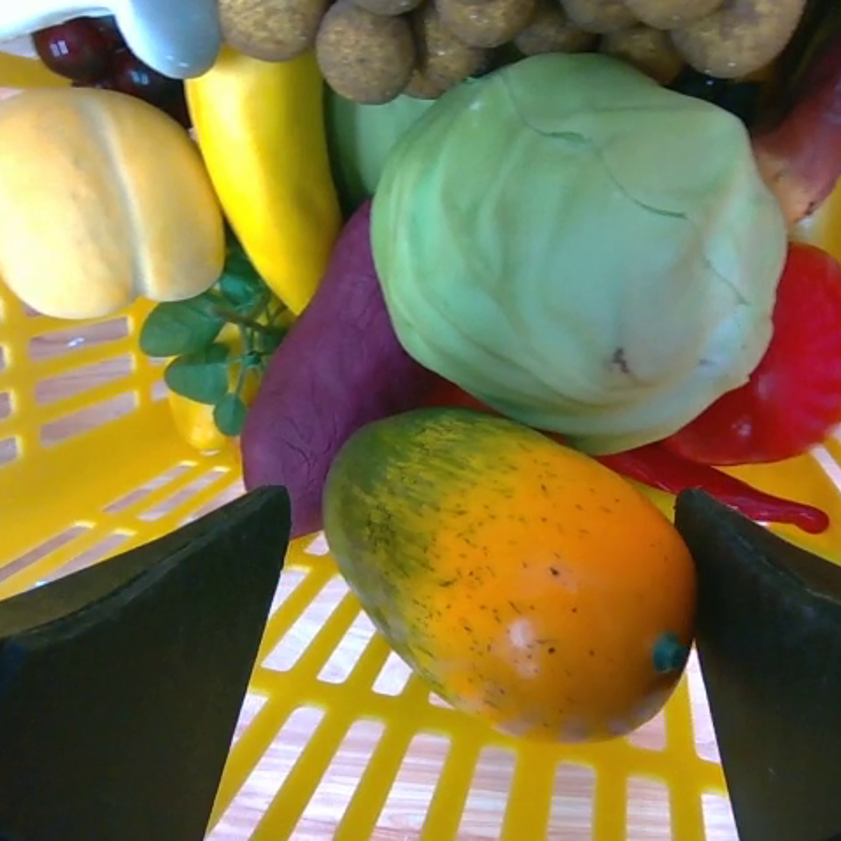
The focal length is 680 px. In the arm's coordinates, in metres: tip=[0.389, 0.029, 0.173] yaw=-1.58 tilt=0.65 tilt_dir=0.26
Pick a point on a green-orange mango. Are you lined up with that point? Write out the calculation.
Green-orange mango: pixel (514, 568)
Spot straight below the gripper: (478, 505)
Error right in the picture ≈ 0.015 m
Error up in the picture ≈ 0.003 m
Picture right, in the arm's axes = (cos(yaw), sin(yaw)) = (cos(-1.58), sin(-1.58)) = (-0.009, -1.000)
Picture up, in the arm's axes = (-sin(yaw), cos(yaw)) = (1.000, -0.009)
Move = error right × picture right + error up × picture up = 0.015 × (-0.009, -1.000) + 0.003 × (1.000, -0.009) = (0.003, -0.015) m
Goal = tip + move = (0.389, 0.029) + (0.003, -0.015) = (0.392, 0.014) m
Distance to move = √(0.003² + (-0.015)²) = 0.015 m
Lined up (within 0.02 m)? 0.015 < 0.02, so yes
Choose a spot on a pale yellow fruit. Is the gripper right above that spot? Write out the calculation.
Pale yellow fruit: pixel (95, 200)
Spot straight below the gripper: (478, 505)
Error right in the picture ≈ -0.108 m
Error up in the picture ≈ 0.067 m
Picture right, in the arm's axes = (cos(yaw), sin(yaw)) = (cos(-1.58), sin(-1.58)) = (-0.009, -1.000)
Picture up, in the arm's axes = (-sin(yaw), cos(yaw)) = (1.000, -0.009)
Move = error right × picture right + error up × picture up = -0.108 × (-0.009, -1.000) + 0.067 × (1.000, -0.009) = (0.068, 0.107) m
Goal = tip + move = (0.389, 0.029) + (0.068, 0.107) = (0.457, 0.136) m
Distance to move = √(0.068² + 0.107²) = 0.127 m
Lined up (within 0.02 m)? 0.127 ≥ 0.02, so no
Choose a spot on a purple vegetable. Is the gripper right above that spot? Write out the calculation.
Purple vegetable: pixel (323, 375)
Spot straight below the gripper: (478, 505)
Error right in the picture ≈ -0.056 m
Error up in the picture ≈ 0.018 m
Picture right, in the arm's axes = (cos(yaw), sin(yaw)) = (cos(-1.58), sin(-1.58)) = (-0.009, -1.000)
Picture up, in the arm's axes = (-sin(yaw), cos(yaw)) = (1.000, -0.009)
Move = error right × picture right + error up × picture up = -0.056 × (-0.009, -1.000) + 0.018 × (1.000, -0.009) = (0.019, 0.056) m
Goal = tip + move = (0.389, 0.029) + (0.019, 0.056) = (0.408, 0.085) m
Distance to move = √(0.019² + 0.056²) = 0.059 m
Lined up (within 0.02 m)? 0.059 ≥ 0.02, so no
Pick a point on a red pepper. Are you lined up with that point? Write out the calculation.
Red pepper: pixel (794, 360)
Spot straight below the gripper: (478, 505)
Error right in the picture ≈ 0.080 m
Error up in the picture ≈ 0.022 m
Picture right, in the arm's axes = (cos(yaw), sin(yaw)) = (cos(-1.58), sin(-1.58)) = (-0.009, -1.000)
Picture up, in the arm's axes = (-sin(yaw), cos(yaw)) = (1.000, -0.009)
Move = error right × picture right + error up × picture up = 0.080 × (-0.009, -1.000) + 0.022 × (1.000, -0.009) = (0.021, -0.080) m
Goal = tip + move = (0.389, 0.029) + (0.021, -0.080) = (0.410, -0.051) m
Distance to move = √(0.021² + (-0.080)²) = 0.083 m
Lined up (within 0.02 m)? 0.083 ≥ 0.02, so no
